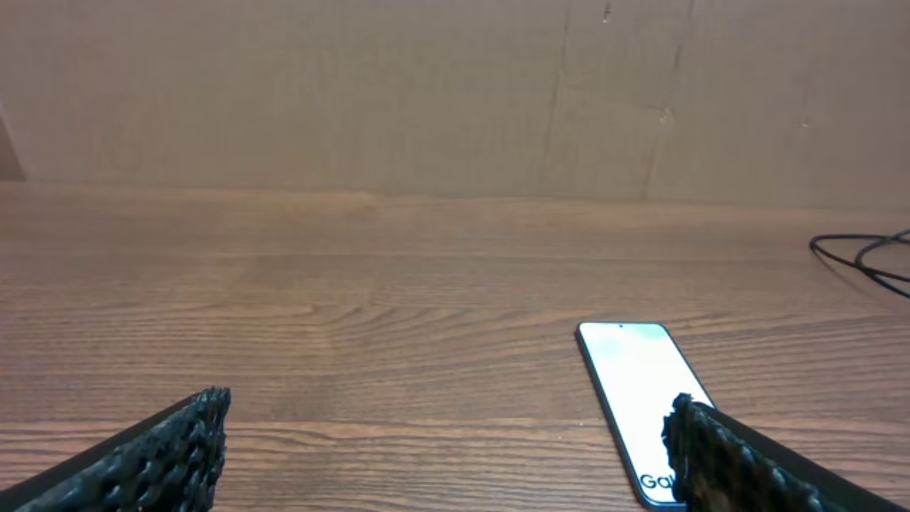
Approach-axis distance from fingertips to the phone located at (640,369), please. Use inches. 7.8 inches
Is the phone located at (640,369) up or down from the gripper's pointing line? Down
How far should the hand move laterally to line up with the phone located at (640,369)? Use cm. Right by 13.6 centimetres
